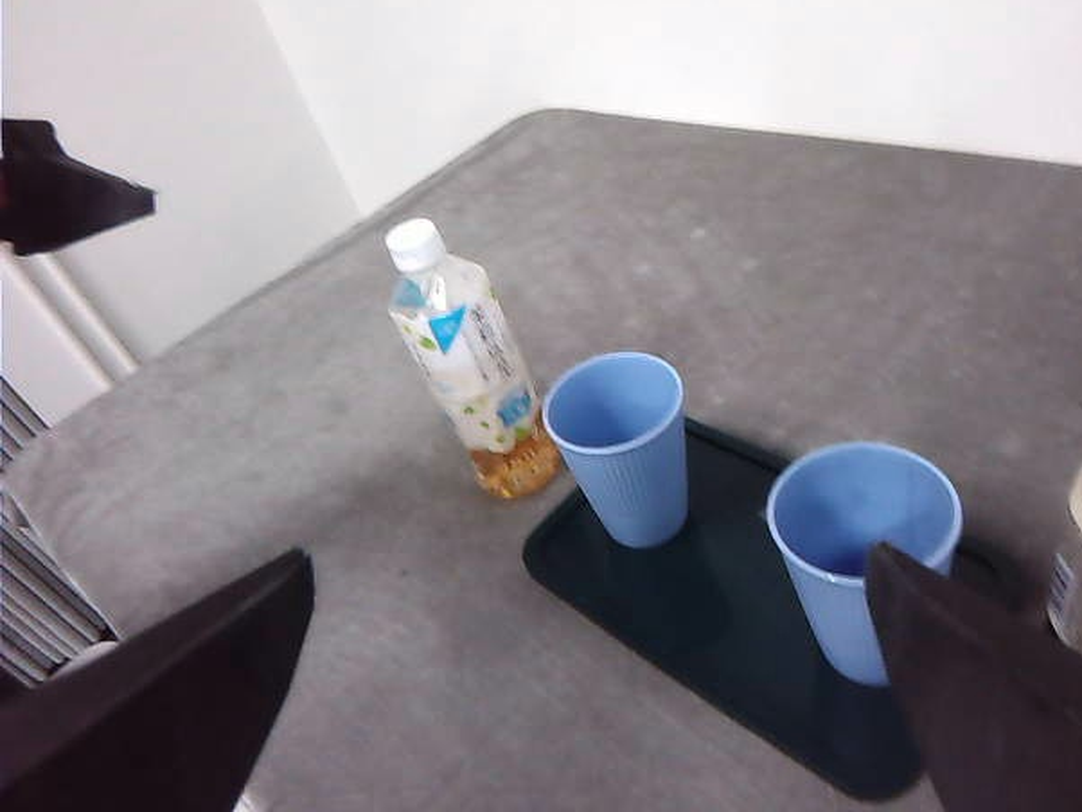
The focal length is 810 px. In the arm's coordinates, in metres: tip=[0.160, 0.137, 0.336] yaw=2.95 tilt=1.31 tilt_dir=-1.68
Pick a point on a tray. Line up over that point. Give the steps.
Tray: pixel (705, 604)
Going straight down, the gripper lands: below the picture
Error right in the picture ~ -0.015 m
Error up in the picture ~ 0.221 m
Picture right, in the arm's axes = (cos(yaw), sin(yaw)) = (cos(2.95), sin(2.95)) = (-0.982, 0.190)
Picture up, in the arm's axes = (-sin(yaw), cos(yaw)) = (-0.190, -0.982)
Move = error right * picture right + error up * picture up = -0.015 * (-0.982, 0.190) + 0.221 * (-0.190, -0.982) = (-0.027, -0.220) m
Target = tip + move = (0.160, 0.137) + (-0.027, -0.220) = (0.133, -0.083) m
Length of the move = sqrt((-0.027)**2 + (-0.220)**2) = 0.222 m
Already lined up (within 0.02 m)? 0.222 >= 0.02, so no
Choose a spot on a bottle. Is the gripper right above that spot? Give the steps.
Bottle: pixel (444, 308)
Going straight down, the gripper lands: below the picture
Error right in the picture ~ -0.127 m
Error up in the picture ~ 0.330 m
Picture right, in the arm's axes = (cos(yaw), sin(yaw)) = (cos(2.95), sin(2.95)) = (-0.982, 0.190)
Picture up, in the arm's axes = (-sin(yaw), cos(yaw)) = (-0.190, -0.982)
Move = error right * picture right + error up * picture up = -0.127 * (-0.982, 0.190) + 0.330 * (-0.190, -0.982) = (0.062, -0.348) m
Target = tip + move = (0.160, 0.137) + (0.062, -0.348) = (0.222, -0.211) m
Length of the move = sqrt(0.062**2 + (-0.348)**2) = 0.353 m
Lined up (within 0.02 m)? 0.353 >= 0.02, so no
